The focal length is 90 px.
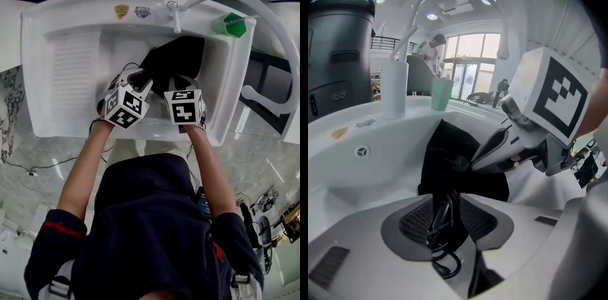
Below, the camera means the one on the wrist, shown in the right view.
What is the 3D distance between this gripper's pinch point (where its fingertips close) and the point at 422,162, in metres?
0.16

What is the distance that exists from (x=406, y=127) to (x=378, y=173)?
0.11 m

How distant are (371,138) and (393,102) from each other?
7.8 cm

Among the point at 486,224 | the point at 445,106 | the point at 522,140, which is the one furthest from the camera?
the point at 445,106

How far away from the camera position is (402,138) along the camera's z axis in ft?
0.55

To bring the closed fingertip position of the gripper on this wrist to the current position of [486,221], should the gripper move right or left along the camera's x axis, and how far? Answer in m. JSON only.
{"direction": "right", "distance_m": 0.034}

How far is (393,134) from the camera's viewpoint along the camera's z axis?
14.5 cm

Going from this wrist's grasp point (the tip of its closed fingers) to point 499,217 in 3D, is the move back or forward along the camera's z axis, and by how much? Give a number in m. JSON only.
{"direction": "back", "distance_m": 0.052}

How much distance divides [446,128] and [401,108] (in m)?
0.12

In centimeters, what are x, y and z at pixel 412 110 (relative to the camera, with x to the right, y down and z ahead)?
(-11.5, -10.3, 20.0)

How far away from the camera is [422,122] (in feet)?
0.64

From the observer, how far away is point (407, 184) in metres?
0.19

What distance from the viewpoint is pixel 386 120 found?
138 mm

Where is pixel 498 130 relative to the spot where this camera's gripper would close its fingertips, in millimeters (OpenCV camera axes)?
(78, -90, 41)

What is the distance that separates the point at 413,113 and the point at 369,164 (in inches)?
5.99

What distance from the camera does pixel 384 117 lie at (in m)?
0.14

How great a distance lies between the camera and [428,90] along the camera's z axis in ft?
2.04

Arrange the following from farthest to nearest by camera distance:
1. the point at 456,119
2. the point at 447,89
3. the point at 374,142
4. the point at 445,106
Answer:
the point at 456,119, the point at 445,106, the point at 447,89, the point at 374,142

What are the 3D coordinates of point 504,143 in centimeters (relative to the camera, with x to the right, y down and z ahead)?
(6.4, -0.8, 11.6)

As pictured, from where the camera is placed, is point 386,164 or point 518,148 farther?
point 386,164

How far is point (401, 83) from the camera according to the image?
4.82 inches

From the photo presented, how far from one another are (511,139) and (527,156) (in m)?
0.03

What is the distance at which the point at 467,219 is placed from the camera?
9.4 cm

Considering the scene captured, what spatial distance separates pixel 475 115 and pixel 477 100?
2.06m

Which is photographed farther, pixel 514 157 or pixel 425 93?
pixel 425 93

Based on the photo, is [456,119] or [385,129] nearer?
[385,129]

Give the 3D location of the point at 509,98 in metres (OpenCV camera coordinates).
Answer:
(0.071, -0.069, 0.105)
